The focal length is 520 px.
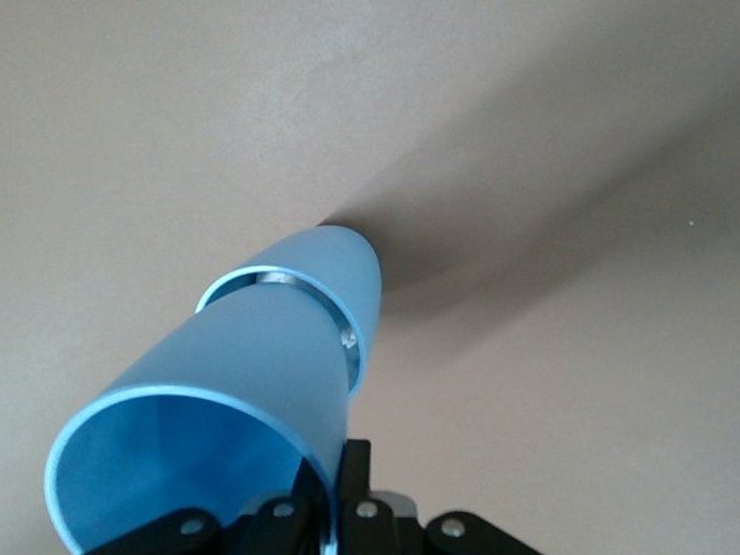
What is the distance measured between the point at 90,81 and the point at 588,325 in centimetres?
32.9

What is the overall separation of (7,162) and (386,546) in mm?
369

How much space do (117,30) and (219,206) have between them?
4.44 inches

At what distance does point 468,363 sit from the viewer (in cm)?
32.9

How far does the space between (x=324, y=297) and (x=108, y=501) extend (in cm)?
9.9

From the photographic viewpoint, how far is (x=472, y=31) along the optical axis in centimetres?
26.0

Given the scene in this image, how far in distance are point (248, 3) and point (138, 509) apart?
0.813 feet

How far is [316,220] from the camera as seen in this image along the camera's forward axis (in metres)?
0.32

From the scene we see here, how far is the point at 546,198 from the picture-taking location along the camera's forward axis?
282mm

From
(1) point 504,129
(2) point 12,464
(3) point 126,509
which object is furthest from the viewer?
(2) point 12,464

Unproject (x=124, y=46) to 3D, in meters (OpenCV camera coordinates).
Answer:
(-0.141, -0.133, 0.300)

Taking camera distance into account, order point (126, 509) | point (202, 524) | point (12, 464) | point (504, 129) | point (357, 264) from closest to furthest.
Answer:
point (202, 524)
point (126, 509)
point (357, 264)
point (504, 129)
point (12, 464)

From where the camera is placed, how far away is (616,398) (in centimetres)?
31.7

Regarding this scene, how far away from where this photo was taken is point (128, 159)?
12.87 inches

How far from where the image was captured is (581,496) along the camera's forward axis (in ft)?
1.14

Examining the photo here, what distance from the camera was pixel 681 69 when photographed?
9.71 inches

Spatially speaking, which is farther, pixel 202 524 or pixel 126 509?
pixel 126 509

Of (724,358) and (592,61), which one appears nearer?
(592,61)

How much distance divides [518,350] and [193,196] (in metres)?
0.22

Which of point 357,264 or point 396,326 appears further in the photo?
point 396,326

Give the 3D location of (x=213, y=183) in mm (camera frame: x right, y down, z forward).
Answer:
(-96, -57, 321)

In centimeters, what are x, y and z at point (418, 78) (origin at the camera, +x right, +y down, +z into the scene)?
(2.5, -10.4, 27.4)

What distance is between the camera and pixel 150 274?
0.35m
